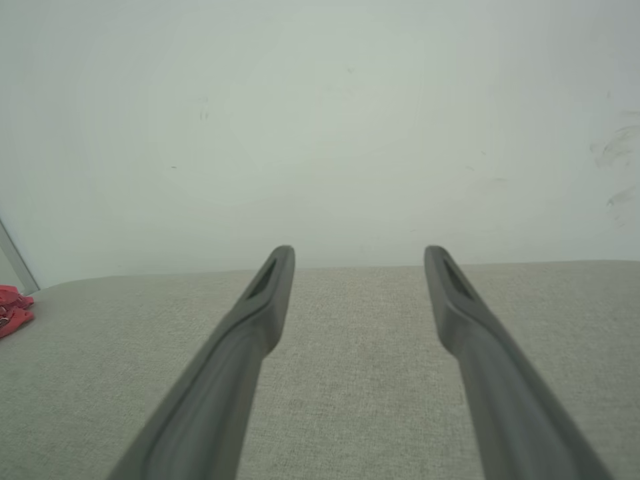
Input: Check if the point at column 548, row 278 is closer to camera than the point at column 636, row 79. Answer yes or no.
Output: yes
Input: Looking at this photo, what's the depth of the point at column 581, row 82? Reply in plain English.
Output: That's 18.2 inches.
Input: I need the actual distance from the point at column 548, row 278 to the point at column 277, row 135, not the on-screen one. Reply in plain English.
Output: approx 20.3 inches
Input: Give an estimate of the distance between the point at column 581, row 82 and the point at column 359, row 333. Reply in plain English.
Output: Close to 20.8 inches.
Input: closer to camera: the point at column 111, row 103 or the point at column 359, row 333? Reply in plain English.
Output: The point at column 359, row 333 is closer to the camera.
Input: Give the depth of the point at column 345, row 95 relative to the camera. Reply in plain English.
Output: Its depth is about 22.6 inches.
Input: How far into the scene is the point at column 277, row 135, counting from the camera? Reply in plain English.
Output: About 25.1 inches.
